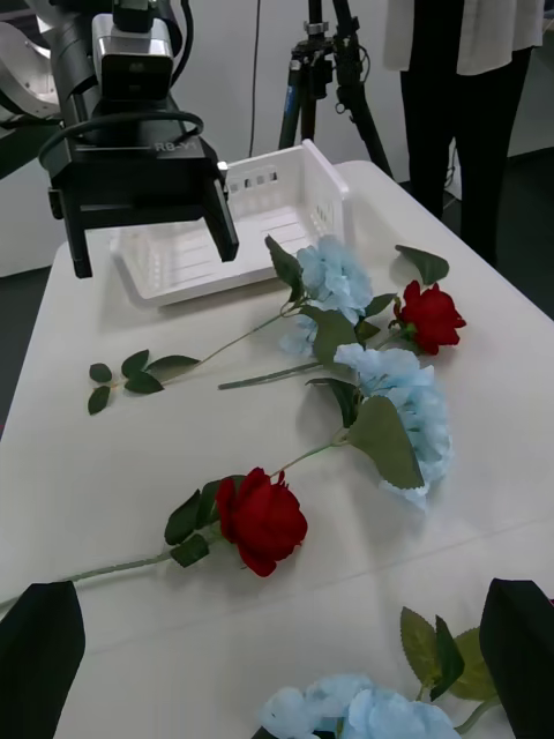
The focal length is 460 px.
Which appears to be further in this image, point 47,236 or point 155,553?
point 47,236

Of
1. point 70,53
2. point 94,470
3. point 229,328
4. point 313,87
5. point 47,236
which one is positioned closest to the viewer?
point 70,53

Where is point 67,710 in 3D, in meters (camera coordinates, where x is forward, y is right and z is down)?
(0.358, -0.162, 0.271)

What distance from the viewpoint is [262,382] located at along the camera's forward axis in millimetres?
582

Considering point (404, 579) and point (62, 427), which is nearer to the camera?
point (404, 579)

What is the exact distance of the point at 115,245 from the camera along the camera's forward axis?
2.156 feet

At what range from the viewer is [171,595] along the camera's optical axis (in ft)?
1.340

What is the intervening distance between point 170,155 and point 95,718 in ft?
1.401

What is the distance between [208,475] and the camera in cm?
49.5

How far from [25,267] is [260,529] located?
2662mm

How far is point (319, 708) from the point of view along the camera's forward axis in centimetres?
28.3

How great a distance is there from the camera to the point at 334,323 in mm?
497

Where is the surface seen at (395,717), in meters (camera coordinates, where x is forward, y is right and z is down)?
(0.257, 0.071, 0.199)

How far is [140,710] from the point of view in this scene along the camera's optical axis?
13.72 inches

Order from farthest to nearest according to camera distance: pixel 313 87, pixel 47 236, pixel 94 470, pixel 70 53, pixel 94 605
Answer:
pixel 47 236 → pixel 313 87 → pixel 94 470 → pixel 94 605 → pixel 70 53

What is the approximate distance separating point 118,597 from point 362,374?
31.7 centimetres

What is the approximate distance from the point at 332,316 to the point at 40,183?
229.6cm

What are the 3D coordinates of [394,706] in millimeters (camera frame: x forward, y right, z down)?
(259, 71, 193)

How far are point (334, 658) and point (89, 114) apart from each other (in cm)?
43.5

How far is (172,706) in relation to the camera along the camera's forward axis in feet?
1.137

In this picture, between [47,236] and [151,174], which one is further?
[47,236]

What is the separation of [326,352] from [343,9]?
33.41 inches

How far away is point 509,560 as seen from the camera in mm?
379
